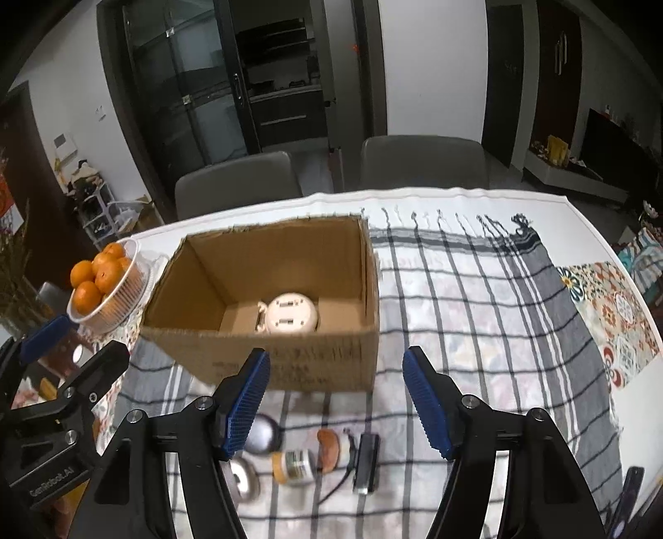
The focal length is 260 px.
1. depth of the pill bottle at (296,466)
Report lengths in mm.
205 mm
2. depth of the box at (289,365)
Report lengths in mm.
215 mm
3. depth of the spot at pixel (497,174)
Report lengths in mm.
2082 mm
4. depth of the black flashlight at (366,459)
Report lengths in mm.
214 mm
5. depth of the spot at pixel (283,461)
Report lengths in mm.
210 mm
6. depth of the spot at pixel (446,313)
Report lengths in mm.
345 mm
